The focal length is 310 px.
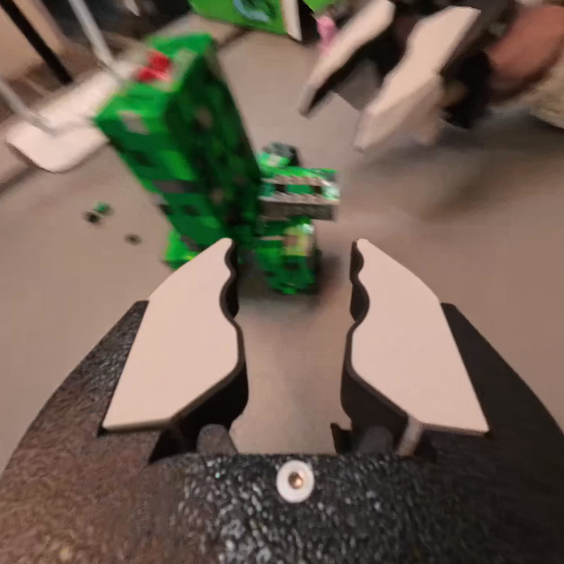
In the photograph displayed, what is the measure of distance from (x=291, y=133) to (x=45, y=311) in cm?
28.6

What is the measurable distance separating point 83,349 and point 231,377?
0.740 ft

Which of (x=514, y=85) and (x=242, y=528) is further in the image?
(x=514, y=85)

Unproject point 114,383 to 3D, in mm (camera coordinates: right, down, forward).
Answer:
(-36, 22, 71)

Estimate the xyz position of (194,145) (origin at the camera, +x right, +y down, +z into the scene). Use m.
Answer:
(-0.039, -0.062, 0.138)

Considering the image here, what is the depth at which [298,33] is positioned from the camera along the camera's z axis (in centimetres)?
40.6

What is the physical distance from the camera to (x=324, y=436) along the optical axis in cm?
18.1

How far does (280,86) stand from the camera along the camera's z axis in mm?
379

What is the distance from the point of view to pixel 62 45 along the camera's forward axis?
2.896 metres

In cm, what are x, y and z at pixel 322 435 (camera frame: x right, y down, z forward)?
(2.3, 8.6, 18.1)

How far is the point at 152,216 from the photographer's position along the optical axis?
0.309m

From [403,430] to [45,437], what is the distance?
6.9 centimetres

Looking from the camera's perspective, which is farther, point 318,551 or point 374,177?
point 374,177

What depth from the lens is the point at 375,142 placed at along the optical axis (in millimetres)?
188

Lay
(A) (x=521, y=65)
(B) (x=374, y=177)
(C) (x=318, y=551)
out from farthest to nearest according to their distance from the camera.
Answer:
(B) (x=374, y=177) → (A) (x=521, y=65) → (C) (x=318, y=551)

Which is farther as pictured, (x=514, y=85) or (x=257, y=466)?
(x=514, y=85)

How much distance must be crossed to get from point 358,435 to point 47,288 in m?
0.289

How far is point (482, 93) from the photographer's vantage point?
192 mm

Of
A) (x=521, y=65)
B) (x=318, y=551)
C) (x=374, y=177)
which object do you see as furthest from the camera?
(x=374, y=177)

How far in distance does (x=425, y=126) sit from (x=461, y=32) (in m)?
0.051

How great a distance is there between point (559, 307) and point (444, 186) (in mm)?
119

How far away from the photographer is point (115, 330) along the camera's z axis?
84mm

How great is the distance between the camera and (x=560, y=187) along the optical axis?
0.223 meters
